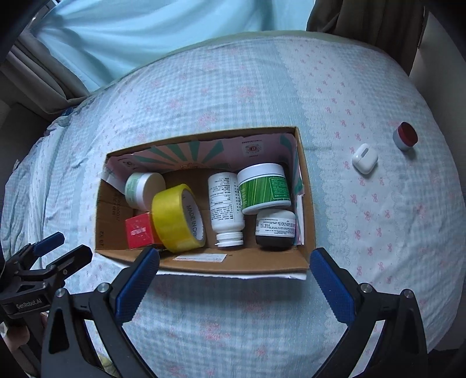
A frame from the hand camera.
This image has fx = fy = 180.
Moving the open cardboard box at (306, 187) toward the white bottle: is that a move to the left or to the right in this view?
Left
Which direction in the image, down or up, should the white earbud case at (364, 158) be moved toward the red Marubi carton at (140, 231)?
Down
With the white earbud case at (364, 158) as the reference, is the white bottle to its left or right in the image?
Left
Which direction, right or left, would a robot push the white bottle to get it to the pale green jar at (143, 186)?
Left
relative to the pale green jar at (143, 186), is the white lid left or right in the picture?
Right
Given that the open cardboard box at (306, 187) won't move, must the yellow tape roll go left or right to reach it?
Right
Left or right: which way does the white earbud case at (364, 158) travel to reach the green-labelled jar at (264, 189) in this shot?
Left
Which horizontal direction does the white bottle take toward the red Marubi carton at (140, 231) in this image, right or left?
Left
